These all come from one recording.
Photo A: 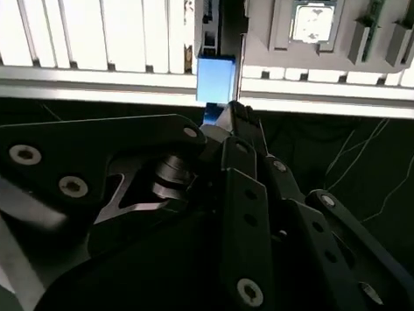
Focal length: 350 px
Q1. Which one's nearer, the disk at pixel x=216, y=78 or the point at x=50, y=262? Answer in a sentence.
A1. Looking at the disk at pixel x=216, y=78 and the point at x=50, y=262, the camera sits closer to the point at x=50, y=262.

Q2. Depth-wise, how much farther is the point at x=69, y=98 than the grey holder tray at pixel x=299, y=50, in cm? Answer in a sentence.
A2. The point at x=69, y=98 is more remote from the camera than the grey holder tray at pixel x=299, y=50 by 5.4 cm.

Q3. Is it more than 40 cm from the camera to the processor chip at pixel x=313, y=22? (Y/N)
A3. N

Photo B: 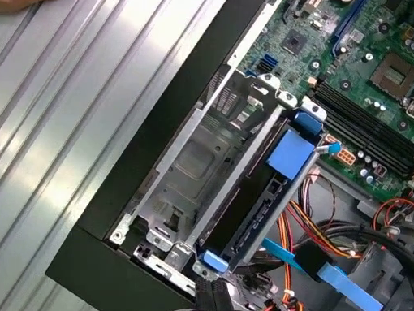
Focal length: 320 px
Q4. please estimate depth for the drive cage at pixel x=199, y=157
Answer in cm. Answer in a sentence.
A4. Along the camera's viewing axis, the drive cage at pixel x=199, y=157 is 35.9 cm out.

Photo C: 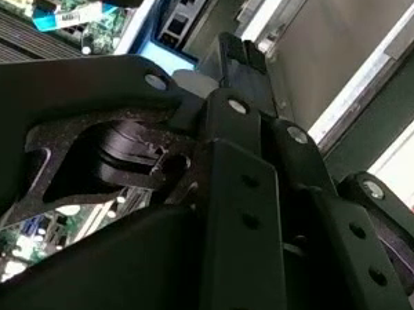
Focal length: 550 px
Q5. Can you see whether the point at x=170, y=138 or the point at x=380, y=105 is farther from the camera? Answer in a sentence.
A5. Comparing the point at x=380, y=105 and the point at x=170, y=138, the more distant object is the point at x=380, y=105.

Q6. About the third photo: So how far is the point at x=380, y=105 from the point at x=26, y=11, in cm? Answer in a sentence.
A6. Going straight from the point at x=380, y=105 to the point at x=26, y=11 covers 23.1 cm.

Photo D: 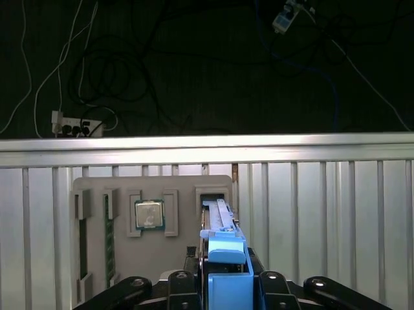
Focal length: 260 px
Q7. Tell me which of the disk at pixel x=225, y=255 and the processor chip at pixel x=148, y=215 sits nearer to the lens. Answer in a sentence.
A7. Between the disk at pixel x=225, y=255 and the processor chip at pixel x=148, y=215, the lens is nearest to the disk.

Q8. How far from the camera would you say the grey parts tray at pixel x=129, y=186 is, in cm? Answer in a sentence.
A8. The grey parts tray at pixel x=129, y=186 appears at a camera distance of 33.0 cm.

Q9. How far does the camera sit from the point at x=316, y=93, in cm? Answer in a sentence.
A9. As far as I can tell, the point at x=316, y=93 is 119.2 cm from the camera.

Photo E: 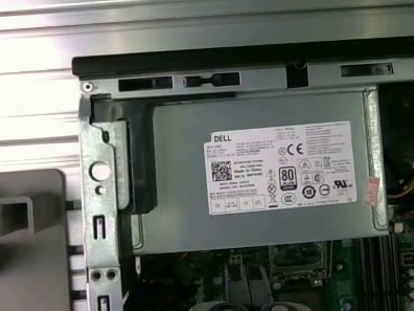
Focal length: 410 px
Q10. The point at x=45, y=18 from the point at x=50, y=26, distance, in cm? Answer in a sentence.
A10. The estimated distance from the point at x=50, y=26 to the point at x=45, y=18 is 0.9 cm.

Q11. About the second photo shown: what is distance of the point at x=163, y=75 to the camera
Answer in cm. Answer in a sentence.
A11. The point at x=163, y=75 sits 36.5 cm from the camera.

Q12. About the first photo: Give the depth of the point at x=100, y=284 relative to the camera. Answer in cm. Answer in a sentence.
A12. The picture puts the point at x=100, y=284 at a depth of 6.3 cm.

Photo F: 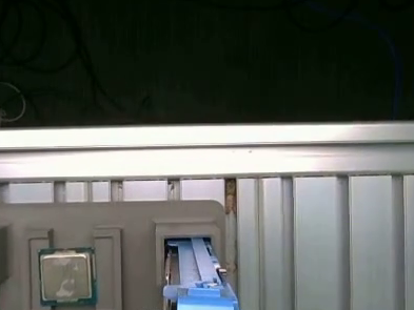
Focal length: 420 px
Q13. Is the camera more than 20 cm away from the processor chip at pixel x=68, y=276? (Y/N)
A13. Y

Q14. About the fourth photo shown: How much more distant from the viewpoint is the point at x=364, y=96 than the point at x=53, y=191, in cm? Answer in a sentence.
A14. Along the optical axis, the point at x=364, y=96 is offset behind the point at x=53, y=191 by 85.8 cm.

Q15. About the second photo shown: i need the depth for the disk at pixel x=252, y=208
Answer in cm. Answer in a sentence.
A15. The picture puts the disk at pixel x=252, y=208 at a depth of 20.8 cm.

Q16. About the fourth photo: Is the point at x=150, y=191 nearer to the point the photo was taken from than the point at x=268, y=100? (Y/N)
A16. Y

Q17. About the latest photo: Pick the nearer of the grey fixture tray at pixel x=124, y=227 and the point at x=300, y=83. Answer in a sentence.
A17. Of the grey fixture tray at pixel x=124, y=227 and the point at x=300, y=83, the one in front from the camera's view is the grey fixture tray at pixel x=124, y=227.

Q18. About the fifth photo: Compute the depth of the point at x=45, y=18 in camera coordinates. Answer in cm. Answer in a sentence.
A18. The estimated depth of the point at x=45, y=18 from the camera is 37.5 cm.

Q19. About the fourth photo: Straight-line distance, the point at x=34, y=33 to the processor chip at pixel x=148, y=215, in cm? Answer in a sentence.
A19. The distance of the point at x=34, y=33 from the processor chip at pixel x=148, y=215 is about 130.5 cm.

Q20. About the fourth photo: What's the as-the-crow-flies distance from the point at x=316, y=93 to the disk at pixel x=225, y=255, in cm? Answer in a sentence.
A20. The Euclidean distance from the point at x=316, y=93 to the disk at pixel x=225, y=255 measures 122.8 cm.

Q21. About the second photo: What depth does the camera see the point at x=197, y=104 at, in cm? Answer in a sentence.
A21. Along the camera's viewing axis, the point at x=197, y=104 is 19.5 cm out.

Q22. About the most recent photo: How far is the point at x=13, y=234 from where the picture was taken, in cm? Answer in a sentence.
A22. From the lens, the point at x=13, y=234 is about 26.8 cm away.

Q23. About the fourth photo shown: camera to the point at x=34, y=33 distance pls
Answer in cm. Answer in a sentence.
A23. The range from the camera to the point at x=34, y=33 is 118.0 cm.

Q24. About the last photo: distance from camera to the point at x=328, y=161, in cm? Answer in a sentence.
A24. In camera coordinates, the point at x=328, y=161 has a depth of 30.3 cm.

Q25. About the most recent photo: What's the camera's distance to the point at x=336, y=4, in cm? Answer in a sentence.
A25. The point at x=336, y=4 appears at a camera distance of 118.2 cm.

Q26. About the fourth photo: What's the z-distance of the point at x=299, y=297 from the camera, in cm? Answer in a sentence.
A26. The distance between the lens and the point at x=299, y=297 is 10.5 cm.

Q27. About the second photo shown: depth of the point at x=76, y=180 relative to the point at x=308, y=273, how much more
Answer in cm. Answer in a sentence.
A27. The difference in camera distance, the point at x=76, y=180 minus the point at x=308, y=273, is 19.9 cm.

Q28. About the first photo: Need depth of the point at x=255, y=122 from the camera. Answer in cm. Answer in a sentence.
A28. As far as I can tell, the point at x=255, y=122 is 15.6 cm from the camera.

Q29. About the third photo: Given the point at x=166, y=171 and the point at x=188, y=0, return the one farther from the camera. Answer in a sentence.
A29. Between the point at x=166, y=171 and the point at x=188, y=0, the more distant from the lens is the point at x=188, y=0.

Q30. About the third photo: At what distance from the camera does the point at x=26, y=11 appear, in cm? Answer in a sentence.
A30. Measured from the camera, the point at x=26, y=11 is 33.1 cm away.

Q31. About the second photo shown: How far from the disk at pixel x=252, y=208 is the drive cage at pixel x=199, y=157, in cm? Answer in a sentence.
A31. The estimated distance from the disk at pixel x=252, y=208 to the drive cage at pixel x=199, y=157 is 15.9 cm.

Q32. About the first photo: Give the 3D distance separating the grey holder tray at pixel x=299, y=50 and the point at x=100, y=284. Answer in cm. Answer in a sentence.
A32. Measured in 3D, the distance from the grey holder tray at pixel x=299, y=50 to the point at x=100, y=284 is 31.0 cm.

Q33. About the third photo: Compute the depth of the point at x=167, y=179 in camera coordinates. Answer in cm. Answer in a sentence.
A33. The z-distance from the camera to the point at x=167, y=179 is 11.8 cm.

